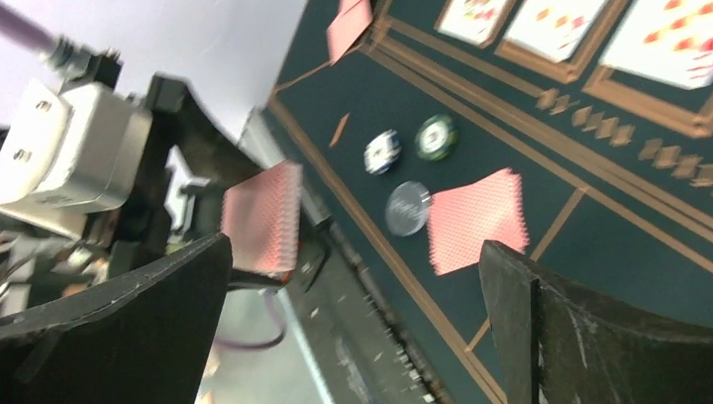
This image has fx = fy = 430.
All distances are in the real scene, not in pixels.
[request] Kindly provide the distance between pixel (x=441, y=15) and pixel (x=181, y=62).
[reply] 46.9 centimetres.
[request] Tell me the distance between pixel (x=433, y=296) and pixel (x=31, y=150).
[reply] 29.8 centimetres.
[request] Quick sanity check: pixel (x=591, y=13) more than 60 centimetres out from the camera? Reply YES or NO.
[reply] NO.
